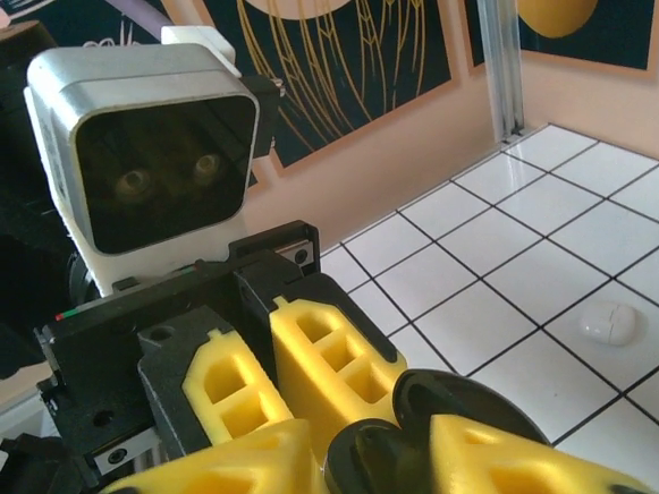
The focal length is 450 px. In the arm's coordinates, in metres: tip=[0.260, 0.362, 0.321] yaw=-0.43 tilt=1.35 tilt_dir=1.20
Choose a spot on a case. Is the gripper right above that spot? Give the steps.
Case: at (391, 477)
Going straight down, the gripper lands at: (378, 452)
Gap right in the image ≈ 0.003 m
Gap up in the image ≈ -0.006 m
Image right, in the arm's axes = (cos(yaw), sin(yaw)) = (cos(-0.43), sin(-0.43)) = (0.909, -0.417)
Image up, in the arm's axes = (-sin(yaw), cos(yaw)) = (0.417, 0.909)
Move = gap right × image right + gap up × image up = 0.003 × (0.909, -0.417) + (-0.006) × (0.417, 0.909) = (0.000, -0.007) m
Target = tip + move = (0.260, 0.362) + (0.000, -0.007) = (0.260, 0.355) m
Length of the move = √(0.000² + (-0.007)²) = 0.007 m
Lined up (within 0.02 m)? 0.007 < 0.02, so yes
